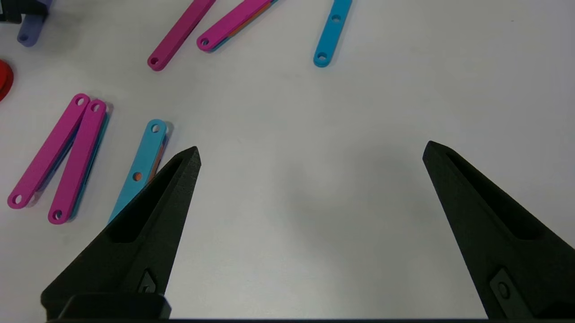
Query: Which is the more distant of the spot at pixel (138, 307) and the spot at pixel (389, 68)?
Result: spot at pixel (389, 68)
Query: Quick one: depth of the blue strip near (143, 162) in millimeters?
Result: 279
Query: Give me the depth of the spot at pixel (320, 105). Answer in millimeters.
Result: 293
